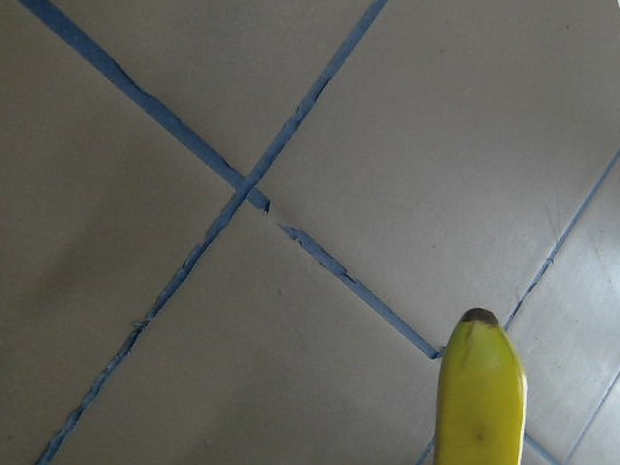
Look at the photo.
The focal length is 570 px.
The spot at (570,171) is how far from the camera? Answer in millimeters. approximately 625 millimeters
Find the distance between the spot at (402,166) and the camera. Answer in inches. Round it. approximately 18 inches
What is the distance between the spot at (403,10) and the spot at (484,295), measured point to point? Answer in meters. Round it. approximately 0.31 meters
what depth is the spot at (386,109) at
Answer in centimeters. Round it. approximately 43 centimeters
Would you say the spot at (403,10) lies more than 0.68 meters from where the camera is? no
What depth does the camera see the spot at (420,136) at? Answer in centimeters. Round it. approximately 46 centimeters
